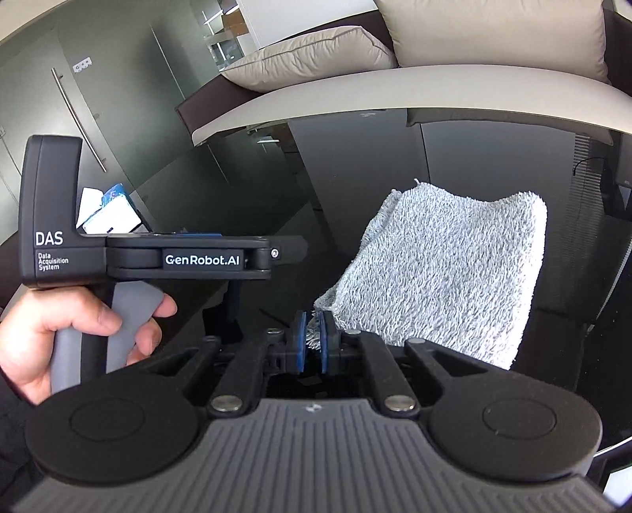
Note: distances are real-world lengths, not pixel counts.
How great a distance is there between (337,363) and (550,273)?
0.169 metres

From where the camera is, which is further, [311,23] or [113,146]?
[113,146]

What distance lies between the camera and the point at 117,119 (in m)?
2.185

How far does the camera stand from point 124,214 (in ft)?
1.553

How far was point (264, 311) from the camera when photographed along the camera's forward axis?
9.07 inches

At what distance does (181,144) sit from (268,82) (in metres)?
1.849

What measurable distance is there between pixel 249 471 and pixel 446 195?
0.236m

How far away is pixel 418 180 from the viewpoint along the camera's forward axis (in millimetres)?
292

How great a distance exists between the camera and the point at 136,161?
2475 millimetres

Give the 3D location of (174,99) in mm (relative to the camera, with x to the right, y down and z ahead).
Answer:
(-1505, -1625, 2603)

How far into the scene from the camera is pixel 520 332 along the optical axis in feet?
0.408

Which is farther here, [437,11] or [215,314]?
[437,11]

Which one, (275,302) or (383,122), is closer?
(275,302)

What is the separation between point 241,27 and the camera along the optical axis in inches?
112.09

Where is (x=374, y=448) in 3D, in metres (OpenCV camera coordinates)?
(0.011, 0.037, 0.044)

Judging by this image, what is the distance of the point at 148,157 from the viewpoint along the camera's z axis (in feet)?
8.427

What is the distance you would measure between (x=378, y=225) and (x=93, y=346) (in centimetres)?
22.4

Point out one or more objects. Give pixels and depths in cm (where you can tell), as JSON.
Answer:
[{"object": "black glass table", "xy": [277, 205]}, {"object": "grey fluffy towel", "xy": [446, 268], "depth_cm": 17.3}]
